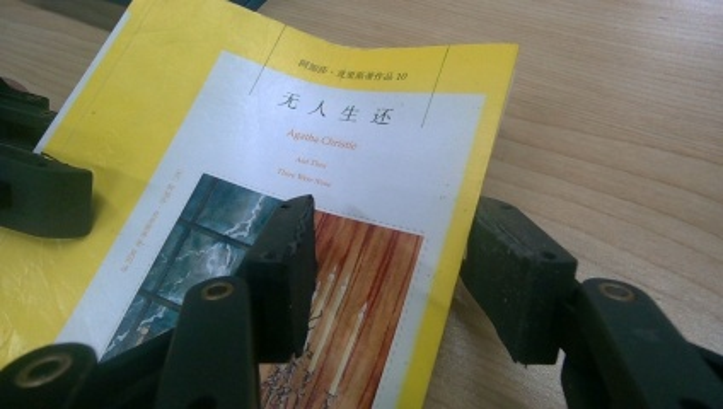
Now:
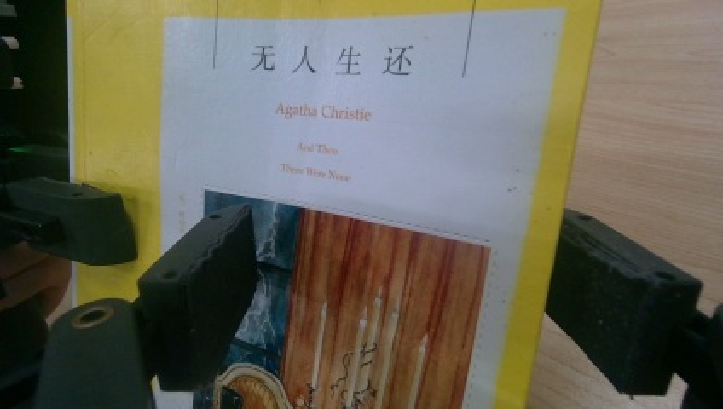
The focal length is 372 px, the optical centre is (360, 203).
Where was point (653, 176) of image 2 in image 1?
[584, 48]
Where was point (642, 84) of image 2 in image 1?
out of view
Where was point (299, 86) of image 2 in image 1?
moved
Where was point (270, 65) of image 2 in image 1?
moved
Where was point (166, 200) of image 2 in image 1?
moved
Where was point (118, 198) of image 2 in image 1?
moved
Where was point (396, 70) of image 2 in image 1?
moved
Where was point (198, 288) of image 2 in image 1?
on the gripper
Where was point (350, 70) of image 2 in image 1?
moved
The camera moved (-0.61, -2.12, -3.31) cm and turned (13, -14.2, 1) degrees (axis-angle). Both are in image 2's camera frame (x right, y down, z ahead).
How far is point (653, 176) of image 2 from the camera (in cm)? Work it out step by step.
Same point in image 1: (584, 48)
Lens distortion: small
With the camera's turn undone = (584, 48) rotated by (-13, 14.2, -1) degrees = (707, 114)
Disparity in y = 114 − 176 = -62 px
Pixels from centre = 114 − 203 = -89 px
Depth = (focal length × move down − pixels from centre × move ahead) ÷ disparity = (372 × (-2.12) − (-89) × (-3.31)) ÷ (-62) = (-788.64 − 294.59) ÷ (-62) = -1083.23 ÷ (-62) = 17.5 cm
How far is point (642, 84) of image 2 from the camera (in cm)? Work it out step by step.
Same point in image 1: out of view, so can't triangulate
Depth ≈ 21.5 cm
